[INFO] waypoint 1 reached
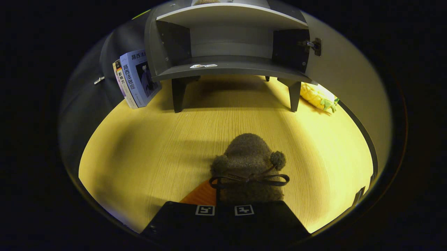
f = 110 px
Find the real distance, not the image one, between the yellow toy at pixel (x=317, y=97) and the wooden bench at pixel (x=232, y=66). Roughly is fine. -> approx. 29 centimetres
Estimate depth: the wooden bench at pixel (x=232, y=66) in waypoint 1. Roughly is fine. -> approx. 19 centimetres
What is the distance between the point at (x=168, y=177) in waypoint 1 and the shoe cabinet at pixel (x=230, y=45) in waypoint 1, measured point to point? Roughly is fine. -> approx. 54 centimetres
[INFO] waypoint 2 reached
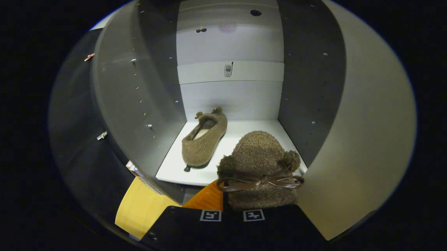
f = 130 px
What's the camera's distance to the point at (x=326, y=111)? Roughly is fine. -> approx. 17 centimetres
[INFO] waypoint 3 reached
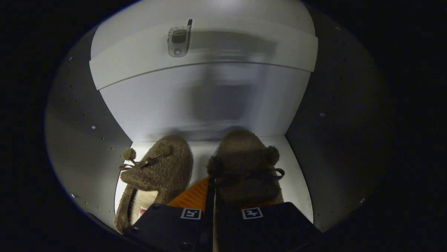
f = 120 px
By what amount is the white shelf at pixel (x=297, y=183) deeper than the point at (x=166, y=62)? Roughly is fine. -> approx. 4 centimetres
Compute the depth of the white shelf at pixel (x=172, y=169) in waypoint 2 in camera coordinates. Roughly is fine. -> approx. 26 centimetres
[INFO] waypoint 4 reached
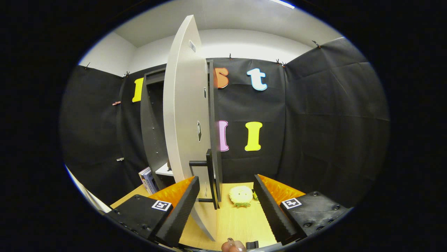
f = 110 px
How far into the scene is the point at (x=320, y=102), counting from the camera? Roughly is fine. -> approx. 62 centimetres
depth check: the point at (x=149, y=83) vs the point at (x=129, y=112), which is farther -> the point at (x=129, y=112)
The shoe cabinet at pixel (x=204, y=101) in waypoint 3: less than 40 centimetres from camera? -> yes
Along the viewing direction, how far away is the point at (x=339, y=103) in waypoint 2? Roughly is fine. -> approx. 13 centimetres
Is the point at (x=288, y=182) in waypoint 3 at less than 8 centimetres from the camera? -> no
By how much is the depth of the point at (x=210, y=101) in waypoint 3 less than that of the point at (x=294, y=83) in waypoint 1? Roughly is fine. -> 6 centimetres
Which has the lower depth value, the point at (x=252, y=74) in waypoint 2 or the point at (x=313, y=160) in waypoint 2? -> the point at (x=313, y=160) in waypoint 2
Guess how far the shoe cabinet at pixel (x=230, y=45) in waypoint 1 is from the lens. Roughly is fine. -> approx. 35 centimetres
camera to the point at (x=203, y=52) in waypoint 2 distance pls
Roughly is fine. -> approx. 33 centimetres
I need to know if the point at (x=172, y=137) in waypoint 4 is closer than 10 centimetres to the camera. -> no
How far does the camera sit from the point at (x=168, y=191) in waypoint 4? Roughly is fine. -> approx. 10 centimetres
